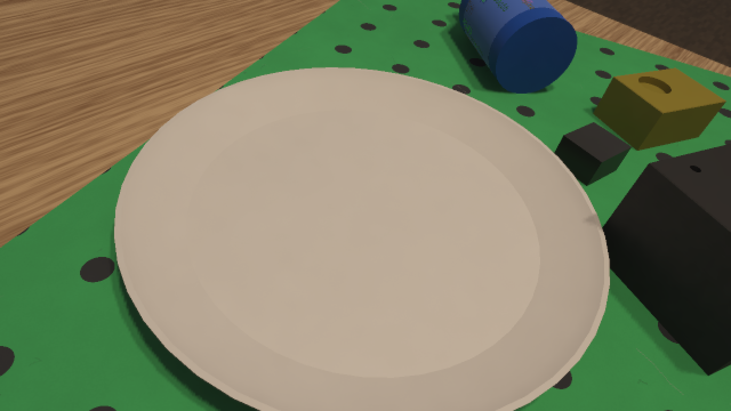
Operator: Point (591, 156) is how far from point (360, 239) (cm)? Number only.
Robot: 16
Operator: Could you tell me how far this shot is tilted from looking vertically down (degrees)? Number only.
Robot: 45
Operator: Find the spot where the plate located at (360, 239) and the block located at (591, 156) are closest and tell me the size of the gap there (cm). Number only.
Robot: 2
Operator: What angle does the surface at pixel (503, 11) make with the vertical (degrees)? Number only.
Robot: 42
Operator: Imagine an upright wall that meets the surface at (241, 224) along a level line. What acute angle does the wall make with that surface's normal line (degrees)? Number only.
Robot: 0
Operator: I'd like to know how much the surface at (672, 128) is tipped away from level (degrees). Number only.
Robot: 90
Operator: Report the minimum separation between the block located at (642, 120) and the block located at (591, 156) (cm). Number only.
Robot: 4
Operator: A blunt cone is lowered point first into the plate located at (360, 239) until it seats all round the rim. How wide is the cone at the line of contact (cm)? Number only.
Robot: 24
